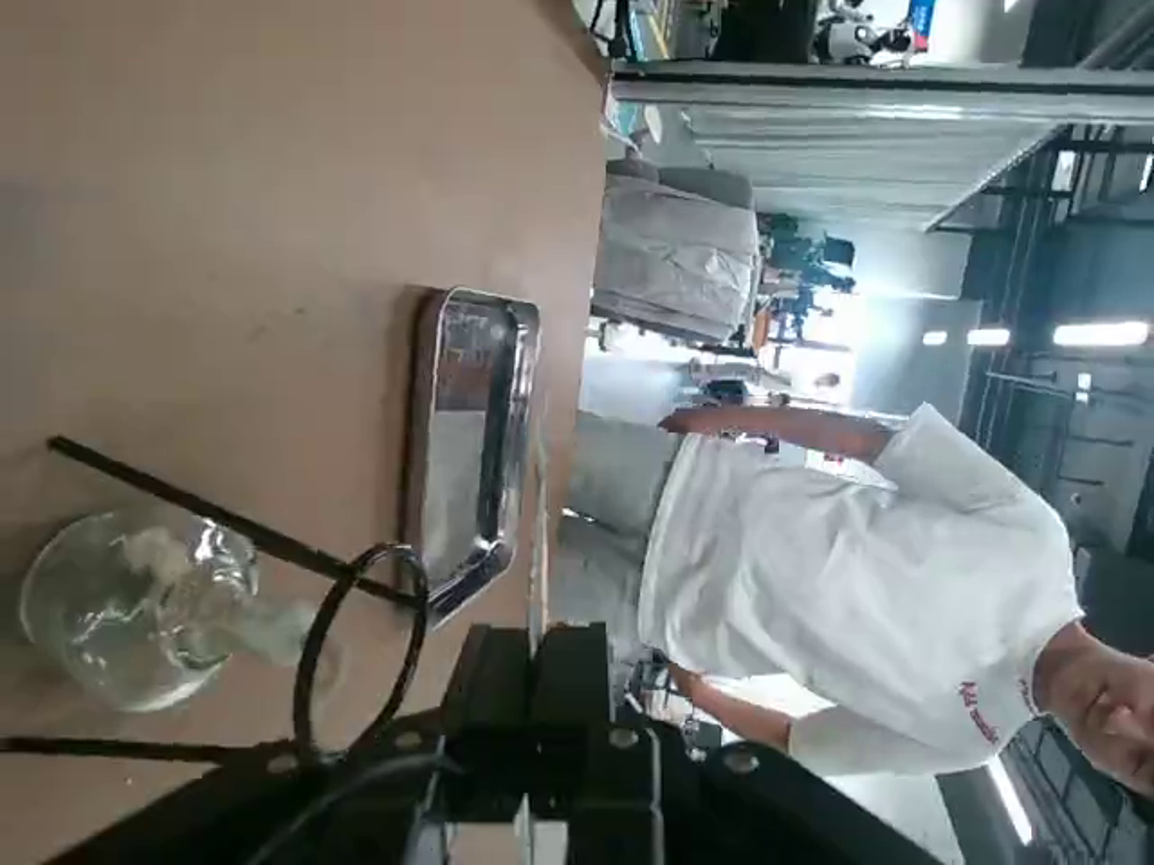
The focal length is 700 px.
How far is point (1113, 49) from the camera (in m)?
4.345
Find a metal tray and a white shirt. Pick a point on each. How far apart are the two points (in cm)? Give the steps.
Metal tray: pixel (471, 451), depth ≈ 61.5 cm
White shirt: pixel (830, 577), depth ≈ 95.2 cm
Gap in the image plane ≈ 47.2 cm
Depth gap = 95.2 − 61.5 = 33.7 cm
Total distance = √(gap in the image plane² + depth gap²) = √(47.2² + 33.7²) = 58.0 cm
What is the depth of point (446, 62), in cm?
47.0
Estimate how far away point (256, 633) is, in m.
0.248
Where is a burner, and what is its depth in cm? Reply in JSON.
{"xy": [121, 606], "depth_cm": 24.5}
